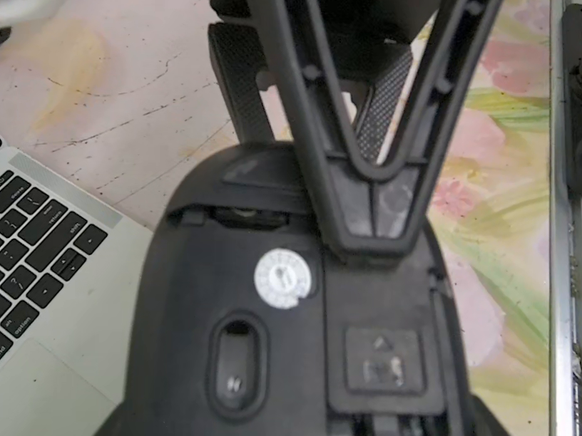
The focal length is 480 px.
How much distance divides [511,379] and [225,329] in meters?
0.25

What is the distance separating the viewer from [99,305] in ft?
0.97

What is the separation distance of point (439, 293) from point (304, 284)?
0.98 inches

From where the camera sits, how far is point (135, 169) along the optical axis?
0.35m

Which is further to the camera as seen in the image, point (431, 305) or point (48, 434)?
point (48, 434)

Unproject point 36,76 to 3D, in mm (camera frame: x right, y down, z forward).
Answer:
(-221, -117, 408)

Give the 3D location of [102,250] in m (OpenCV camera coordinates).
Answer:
(-0.120, 0.017, 0.312)

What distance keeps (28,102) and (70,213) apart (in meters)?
0.13

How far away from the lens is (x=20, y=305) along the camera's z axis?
297 mm

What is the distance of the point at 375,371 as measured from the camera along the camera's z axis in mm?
80

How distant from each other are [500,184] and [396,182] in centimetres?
28.6

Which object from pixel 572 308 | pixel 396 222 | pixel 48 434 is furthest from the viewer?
pixel 572 308

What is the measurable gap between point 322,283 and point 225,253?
0.057 ft

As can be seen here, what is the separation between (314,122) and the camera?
0.08 m

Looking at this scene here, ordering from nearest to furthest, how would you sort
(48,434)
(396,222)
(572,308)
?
(396,222) → (48,434) → (572,308)

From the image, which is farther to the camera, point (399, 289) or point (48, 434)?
point (48, 434)

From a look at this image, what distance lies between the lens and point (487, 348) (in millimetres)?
285

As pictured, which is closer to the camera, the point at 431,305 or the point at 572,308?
the point at 431,305

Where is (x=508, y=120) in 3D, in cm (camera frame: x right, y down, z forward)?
(17.1, -7.4, 36.8)

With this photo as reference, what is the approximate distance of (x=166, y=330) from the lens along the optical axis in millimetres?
79

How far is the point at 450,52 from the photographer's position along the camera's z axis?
0.09 metres

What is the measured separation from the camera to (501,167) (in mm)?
346

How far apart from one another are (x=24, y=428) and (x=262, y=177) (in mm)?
243
